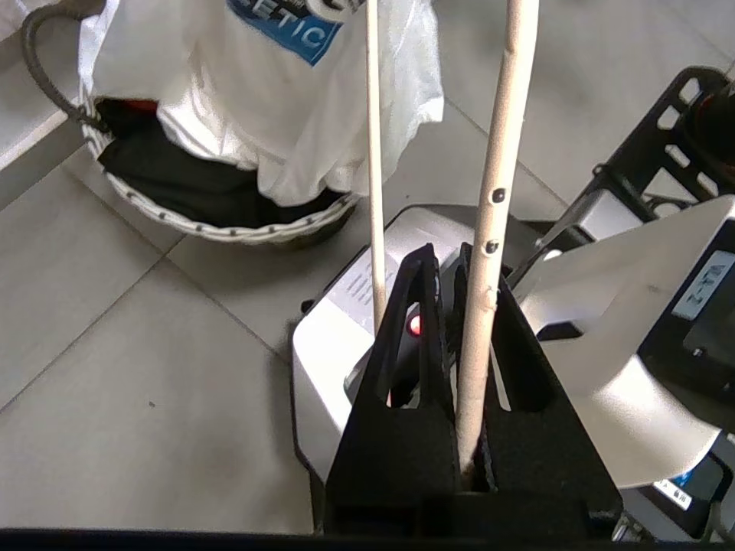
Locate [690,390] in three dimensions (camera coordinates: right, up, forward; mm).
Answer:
(139, -50, 204)

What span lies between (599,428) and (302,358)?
45.2 centimetres

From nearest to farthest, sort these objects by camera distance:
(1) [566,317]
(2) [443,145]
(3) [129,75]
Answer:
1. (1) [566,317]
2. (3) [129,75]
3. (2) [443,145]

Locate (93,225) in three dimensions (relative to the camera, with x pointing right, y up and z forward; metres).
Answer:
(-0.463, 0.085, 0.880)

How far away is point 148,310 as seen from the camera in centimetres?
87.1

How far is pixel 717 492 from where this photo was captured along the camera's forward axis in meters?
0.40

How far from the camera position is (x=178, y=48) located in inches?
20.05

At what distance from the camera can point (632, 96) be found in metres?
1.08

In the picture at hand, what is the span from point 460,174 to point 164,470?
75.3 cm

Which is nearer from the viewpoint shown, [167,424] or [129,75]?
[129,75]

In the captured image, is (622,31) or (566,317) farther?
(622,31)

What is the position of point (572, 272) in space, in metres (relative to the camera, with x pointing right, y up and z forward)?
(0.160, 0.002, 0.378)

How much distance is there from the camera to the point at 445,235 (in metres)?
0.70

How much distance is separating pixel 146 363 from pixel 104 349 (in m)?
0.07

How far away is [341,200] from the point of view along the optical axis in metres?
0.60

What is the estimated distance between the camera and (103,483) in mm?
818

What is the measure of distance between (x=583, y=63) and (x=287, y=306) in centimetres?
83.1

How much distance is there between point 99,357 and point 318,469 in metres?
0.45

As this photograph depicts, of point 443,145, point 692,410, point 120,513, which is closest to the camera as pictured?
point 692,410

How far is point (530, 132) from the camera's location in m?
1.03

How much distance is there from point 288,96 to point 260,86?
2.9 cm

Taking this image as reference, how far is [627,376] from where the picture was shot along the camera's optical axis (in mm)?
220

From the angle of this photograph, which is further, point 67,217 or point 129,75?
point 67,217
